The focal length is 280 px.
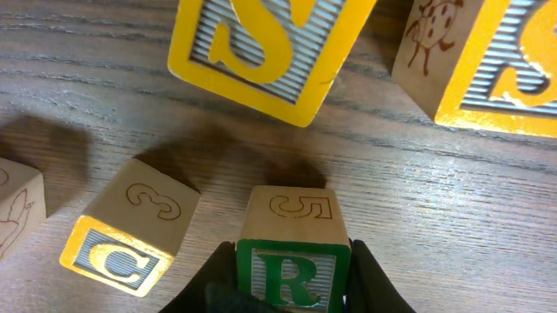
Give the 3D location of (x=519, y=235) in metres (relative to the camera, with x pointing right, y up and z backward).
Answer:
(0.099, -0.032, -0.114)

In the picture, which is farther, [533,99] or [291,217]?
[291,217]

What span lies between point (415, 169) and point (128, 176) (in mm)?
100

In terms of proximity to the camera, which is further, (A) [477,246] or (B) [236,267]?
(A) [477,246]

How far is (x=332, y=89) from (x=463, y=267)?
0.105m

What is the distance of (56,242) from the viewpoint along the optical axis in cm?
13.2

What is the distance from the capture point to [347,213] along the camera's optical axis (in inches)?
4.42

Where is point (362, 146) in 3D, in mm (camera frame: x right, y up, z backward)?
(29, 3, -96)

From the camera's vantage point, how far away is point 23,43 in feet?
0.274

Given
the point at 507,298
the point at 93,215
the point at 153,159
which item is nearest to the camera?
the point at 93,215

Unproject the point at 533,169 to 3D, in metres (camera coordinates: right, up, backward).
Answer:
(0.089, -0.005, -0.097)

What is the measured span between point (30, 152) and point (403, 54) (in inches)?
5.19

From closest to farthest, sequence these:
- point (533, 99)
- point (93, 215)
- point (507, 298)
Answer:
point (533, 99)
point (93, 215)
point (507, 298)

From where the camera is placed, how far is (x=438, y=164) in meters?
0.098

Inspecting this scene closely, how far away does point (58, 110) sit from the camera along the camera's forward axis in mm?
95

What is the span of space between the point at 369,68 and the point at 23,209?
0.133m

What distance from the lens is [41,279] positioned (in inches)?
5.89

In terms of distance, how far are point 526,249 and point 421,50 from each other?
4.32 inches

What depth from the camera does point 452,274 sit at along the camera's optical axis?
12.9 centimetres

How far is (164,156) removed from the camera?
102 millimetres

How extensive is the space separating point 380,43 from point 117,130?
0.090m

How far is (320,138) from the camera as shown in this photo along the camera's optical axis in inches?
3.74
